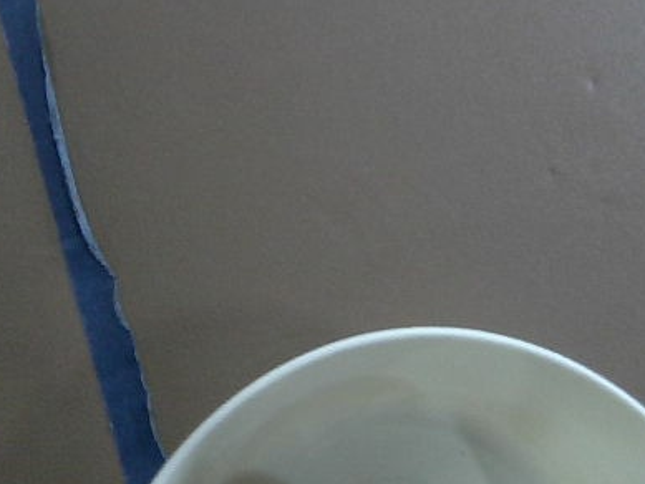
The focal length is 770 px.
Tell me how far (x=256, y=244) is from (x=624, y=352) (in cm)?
9.8

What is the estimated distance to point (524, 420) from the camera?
0.170 meters

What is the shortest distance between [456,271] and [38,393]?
0.341 feet

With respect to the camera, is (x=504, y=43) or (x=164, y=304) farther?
(x=504, y=43)

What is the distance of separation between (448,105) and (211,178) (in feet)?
0.216

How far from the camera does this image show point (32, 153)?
187 mm

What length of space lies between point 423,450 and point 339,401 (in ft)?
0.081

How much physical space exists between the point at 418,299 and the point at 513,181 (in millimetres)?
41

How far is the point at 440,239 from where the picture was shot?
0.197 meters

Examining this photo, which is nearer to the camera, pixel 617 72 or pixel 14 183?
pixel 14 183

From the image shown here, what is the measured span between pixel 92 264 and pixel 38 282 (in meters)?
0.013

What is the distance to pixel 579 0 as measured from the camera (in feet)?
0.706

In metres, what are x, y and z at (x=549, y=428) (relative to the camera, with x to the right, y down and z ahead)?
(0.049, 0.040, 0.168)

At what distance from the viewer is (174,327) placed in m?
0.184

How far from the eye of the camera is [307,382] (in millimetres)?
165

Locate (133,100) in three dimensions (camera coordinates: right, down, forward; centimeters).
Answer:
(-4.8, -3.6, 19.3)

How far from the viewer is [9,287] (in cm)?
18.1

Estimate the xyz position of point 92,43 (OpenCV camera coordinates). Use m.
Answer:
(-0.059, -0.050, 0.194)

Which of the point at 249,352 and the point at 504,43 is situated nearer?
the point at 249,352

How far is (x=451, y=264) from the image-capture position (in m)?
0.196

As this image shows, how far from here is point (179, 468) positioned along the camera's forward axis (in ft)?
0.512
